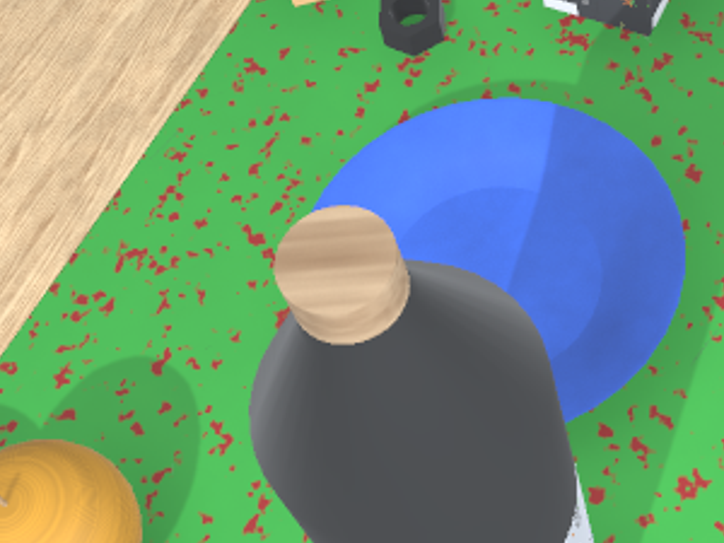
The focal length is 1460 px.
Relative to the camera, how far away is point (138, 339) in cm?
72.4

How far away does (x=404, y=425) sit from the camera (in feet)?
1.23

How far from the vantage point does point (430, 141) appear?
28.47 inches

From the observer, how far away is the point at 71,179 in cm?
160.9
